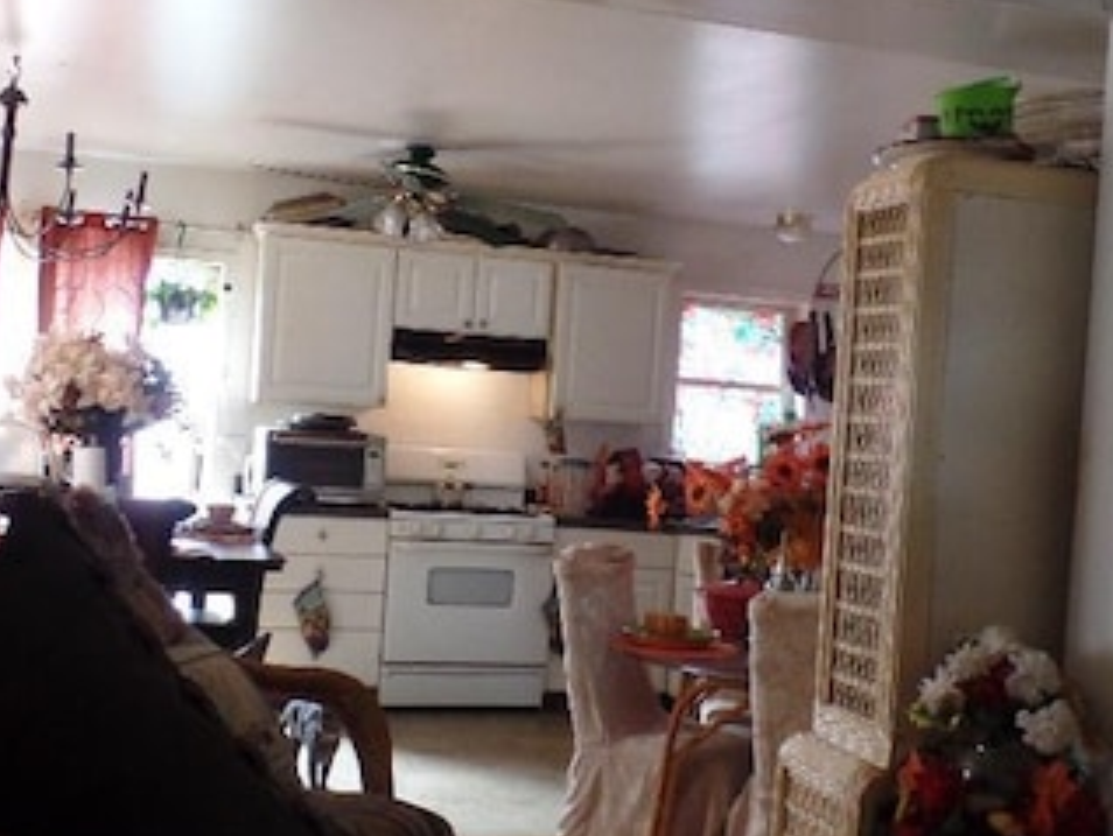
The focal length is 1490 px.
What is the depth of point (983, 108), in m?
2.949
